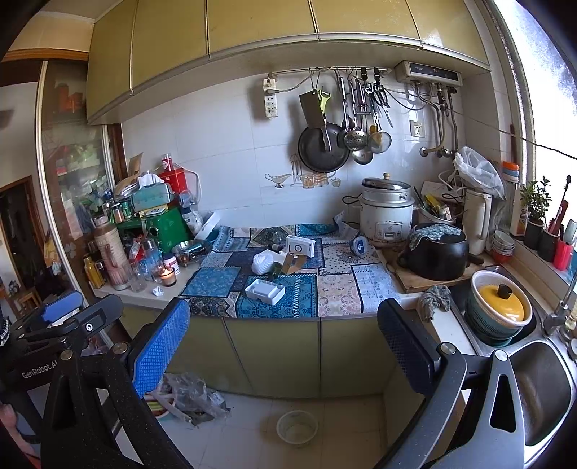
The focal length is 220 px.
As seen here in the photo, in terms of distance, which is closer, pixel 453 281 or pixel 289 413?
pixel 453 281

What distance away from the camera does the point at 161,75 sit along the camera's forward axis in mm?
628

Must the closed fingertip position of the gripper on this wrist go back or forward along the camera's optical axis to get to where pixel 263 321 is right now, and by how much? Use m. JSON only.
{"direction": "forward", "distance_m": 0.575}

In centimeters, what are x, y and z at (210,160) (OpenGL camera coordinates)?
(-37.1, 40.8, -106.3)

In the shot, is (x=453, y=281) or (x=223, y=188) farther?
(x=223, y=188)

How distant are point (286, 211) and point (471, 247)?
0.90m

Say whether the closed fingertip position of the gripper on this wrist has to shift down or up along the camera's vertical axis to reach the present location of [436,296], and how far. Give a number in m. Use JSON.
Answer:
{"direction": "down", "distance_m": 0.137}

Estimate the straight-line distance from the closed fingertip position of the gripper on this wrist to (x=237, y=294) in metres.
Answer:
0.64

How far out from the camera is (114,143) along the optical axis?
1.02m

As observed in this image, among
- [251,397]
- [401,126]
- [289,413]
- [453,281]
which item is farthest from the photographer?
[251,397]

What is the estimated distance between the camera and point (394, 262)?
0.75 m

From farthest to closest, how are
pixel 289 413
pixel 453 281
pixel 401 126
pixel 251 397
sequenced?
pixel 251 397
pixel 401 126
pixel 289 413
pixel 453 281

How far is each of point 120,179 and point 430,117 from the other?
183.6cm

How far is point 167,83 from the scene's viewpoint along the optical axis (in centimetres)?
69.9

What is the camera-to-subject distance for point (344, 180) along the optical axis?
1027 mm

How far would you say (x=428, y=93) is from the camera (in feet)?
2.42

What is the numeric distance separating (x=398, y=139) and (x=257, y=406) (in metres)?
1.57

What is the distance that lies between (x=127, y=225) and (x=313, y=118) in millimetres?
1007

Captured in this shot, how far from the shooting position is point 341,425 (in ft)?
2.57

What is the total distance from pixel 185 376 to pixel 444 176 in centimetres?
167.4

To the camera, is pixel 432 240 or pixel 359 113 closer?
pixel 432 240

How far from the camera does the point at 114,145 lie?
1.02 meters

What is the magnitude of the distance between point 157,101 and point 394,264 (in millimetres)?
1372

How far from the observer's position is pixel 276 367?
2.681 ft

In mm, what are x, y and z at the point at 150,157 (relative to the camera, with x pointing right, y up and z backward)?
(-782, 480, -1085)

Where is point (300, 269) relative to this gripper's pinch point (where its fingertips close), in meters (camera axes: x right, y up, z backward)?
(0.069, -0.081, -0.707)

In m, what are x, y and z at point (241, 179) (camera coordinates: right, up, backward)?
(-0.205, 0.300, -1.089)
